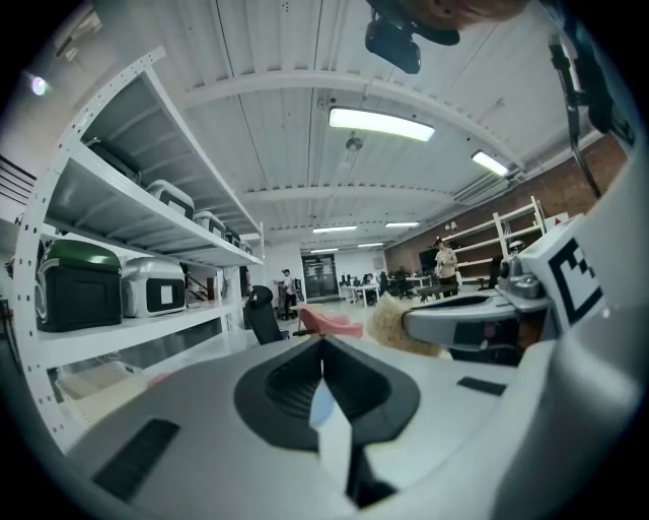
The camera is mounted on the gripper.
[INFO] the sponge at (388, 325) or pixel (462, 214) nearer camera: The sponge at (388, 325).
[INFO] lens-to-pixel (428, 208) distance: 13.3 feet.
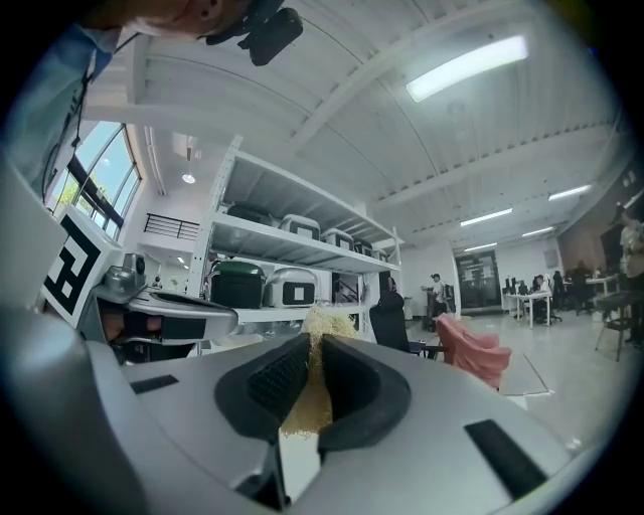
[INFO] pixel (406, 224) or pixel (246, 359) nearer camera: Pixel (246, 359).
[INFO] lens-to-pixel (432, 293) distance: 13.3 feet.
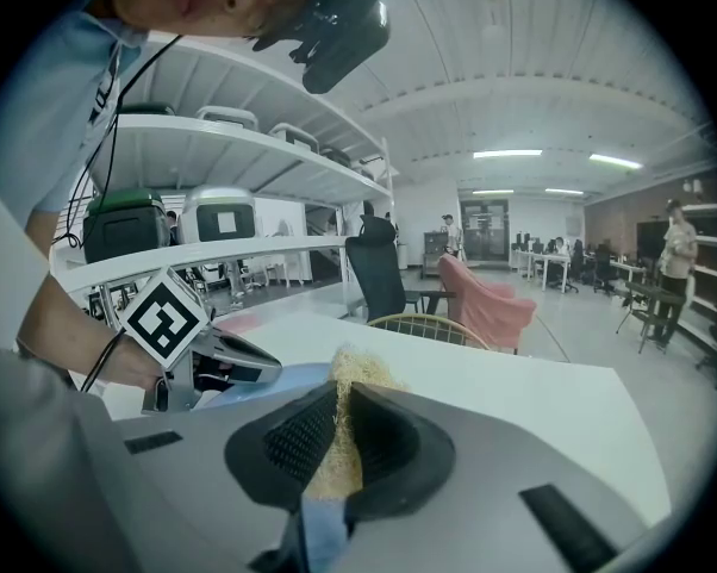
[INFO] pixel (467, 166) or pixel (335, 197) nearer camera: Pixel (335, 197).
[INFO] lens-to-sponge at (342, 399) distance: 0.3 feet.
